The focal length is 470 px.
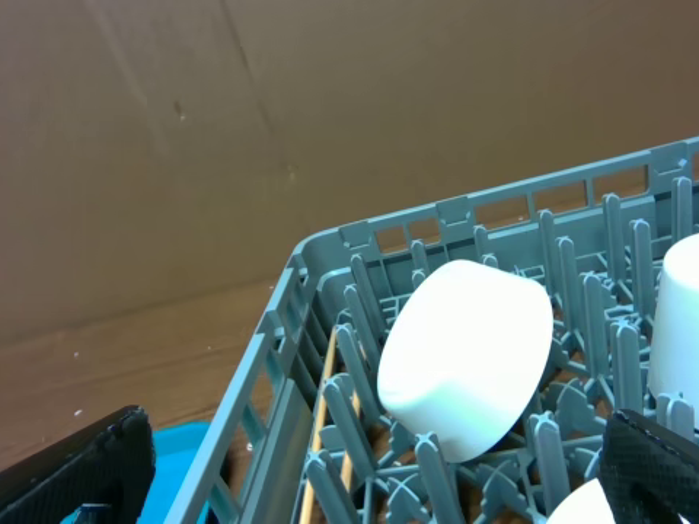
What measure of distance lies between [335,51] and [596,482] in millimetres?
495

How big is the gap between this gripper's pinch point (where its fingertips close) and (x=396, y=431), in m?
0.22

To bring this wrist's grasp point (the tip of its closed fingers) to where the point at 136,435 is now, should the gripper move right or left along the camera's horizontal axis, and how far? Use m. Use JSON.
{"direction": "left", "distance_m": 0.045}

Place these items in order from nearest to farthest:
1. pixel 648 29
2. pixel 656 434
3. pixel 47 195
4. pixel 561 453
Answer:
1. pixel 656 434
2. pixel 561 453
3. pixel 648 29
4. pixel 47 195

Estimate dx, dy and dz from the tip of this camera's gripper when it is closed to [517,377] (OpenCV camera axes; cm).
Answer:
(7.6, 2.1, 12.7)

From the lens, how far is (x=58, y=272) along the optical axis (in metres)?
0.70

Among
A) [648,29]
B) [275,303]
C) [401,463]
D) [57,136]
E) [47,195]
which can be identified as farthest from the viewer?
[47,195]

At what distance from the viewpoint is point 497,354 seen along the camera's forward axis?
8.84 inches

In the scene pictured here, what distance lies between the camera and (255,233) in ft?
2.10

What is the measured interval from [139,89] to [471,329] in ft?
1.71

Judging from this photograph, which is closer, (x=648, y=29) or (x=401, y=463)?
(x=401, y=463)

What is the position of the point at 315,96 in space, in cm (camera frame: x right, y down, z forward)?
(-3.9, -19.3, 55.4)

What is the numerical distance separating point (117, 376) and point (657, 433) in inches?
22.73

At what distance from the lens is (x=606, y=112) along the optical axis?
20.57 inches

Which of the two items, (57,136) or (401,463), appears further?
(57,136)

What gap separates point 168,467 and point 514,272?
342 millimetres

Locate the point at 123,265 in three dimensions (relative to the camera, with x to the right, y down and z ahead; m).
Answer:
(-0.320, 0.005, 0.687)

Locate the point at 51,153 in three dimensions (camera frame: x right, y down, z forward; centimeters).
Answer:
(-38.1, -13.9, 62.3)

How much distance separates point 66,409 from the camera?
0.52 m

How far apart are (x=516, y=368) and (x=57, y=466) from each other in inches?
7.73

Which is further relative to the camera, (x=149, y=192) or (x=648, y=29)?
(x=149, y=192)

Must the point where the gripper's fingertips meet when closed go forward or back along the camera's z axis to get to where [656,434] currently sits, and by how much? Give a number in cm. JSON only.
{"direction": "back", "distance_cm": 1.8}

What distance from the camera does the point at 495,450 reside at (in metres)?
0.25

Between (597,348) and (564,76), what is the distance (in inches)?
13.88

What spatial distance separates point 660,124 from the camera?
521 mm

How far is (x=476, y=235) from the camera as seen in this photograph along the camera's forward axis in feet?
1.41

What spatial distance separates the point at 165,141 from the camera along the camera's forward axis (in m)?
0.60
